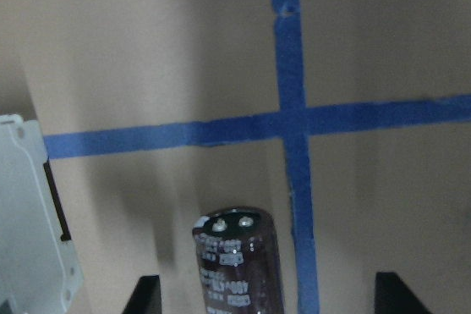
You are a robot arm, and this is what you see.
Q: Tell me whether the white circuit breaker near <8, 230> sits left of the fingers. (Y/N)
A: Y
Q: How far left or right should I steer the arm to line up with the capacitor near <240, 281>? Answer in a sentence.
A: Centering the tool tip on the capacitor near <240, 281> calls for a sideways translation of 10 millimetres to the left.
